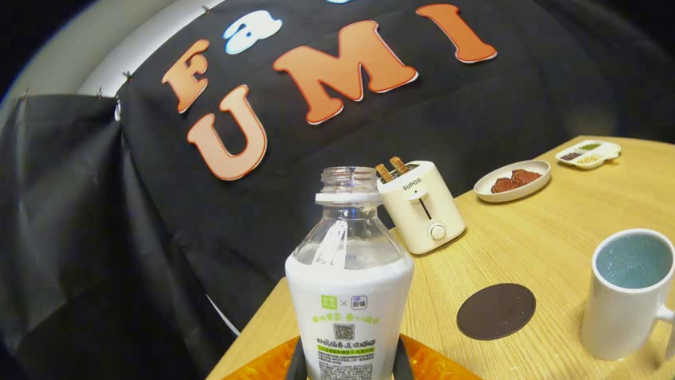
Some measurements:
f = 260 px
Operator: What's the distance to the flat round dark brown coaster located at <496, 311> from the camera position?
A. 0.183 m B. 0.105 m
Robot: A
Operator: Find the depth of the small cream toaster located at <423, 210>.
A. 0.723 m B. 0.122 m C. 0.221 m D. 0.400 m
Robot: D
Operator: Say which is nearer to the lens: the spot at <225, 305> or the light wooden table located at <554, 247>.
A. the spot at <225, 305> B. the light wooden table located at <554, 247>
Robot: B
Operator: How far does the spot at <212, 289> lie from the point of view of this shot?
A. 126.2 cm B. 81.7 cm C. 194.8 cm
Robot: B
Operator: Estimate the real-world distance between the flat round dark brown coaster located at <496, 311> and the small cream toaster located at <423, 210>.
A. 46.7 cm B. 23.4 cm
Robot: B
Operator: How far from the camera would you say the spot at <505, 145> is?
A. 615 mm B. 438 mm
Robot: A
